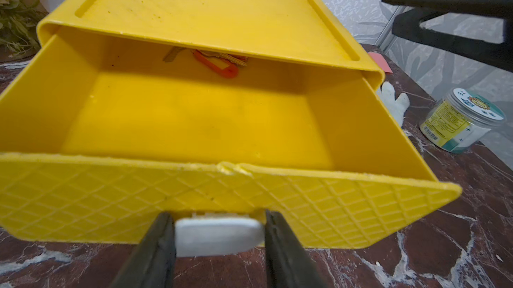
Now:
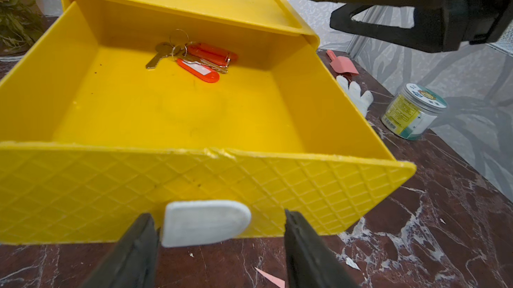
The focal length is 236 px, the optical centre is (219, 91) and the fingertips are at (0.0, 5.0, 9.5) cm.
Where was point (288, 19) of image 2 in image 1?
[337, 42]
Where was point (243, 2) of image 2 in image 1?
[275, 16]
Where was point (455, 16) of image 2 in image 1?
out of view
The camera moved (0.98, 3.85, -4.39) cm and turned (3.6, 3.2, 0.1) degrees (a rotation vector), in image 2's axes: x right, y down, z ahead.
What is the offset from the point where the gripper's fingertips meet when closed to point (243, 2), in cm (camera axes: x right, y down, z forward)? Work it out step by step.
Match in image 1: (275, 16)
Lens distortion: small, but non-square pixels can throw off triangulation
Estimated depth ≈ 22.4 cm
Right of the camera ≈ 2.3 cm
Down from the camera ≈ -7.9 cm
Offset = (right, down, depth) − fingertips = (2.3, -7.9, 22.4) − (0.0, 5.0, 9.5) = (2.3, -12.9, 12.9) cm
Would closing now pinch that exact spot? no
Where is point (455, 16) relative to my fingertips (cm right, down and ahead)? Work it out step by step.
Match in image 1: out of view, so can't triangulate
Estimated depth ≈ 13.4 cm
Right of the camera ≈ 13.4 cm
Down from the camera ≈ -4.0 cm
Offset = (right, down, depth) − fingertips = (13.4, -4.0, 13.4) − (0.0, 5.0, 9.5) = (13.4, -9.0, 3.9) cm
Would closing now pinch that exact spot? no
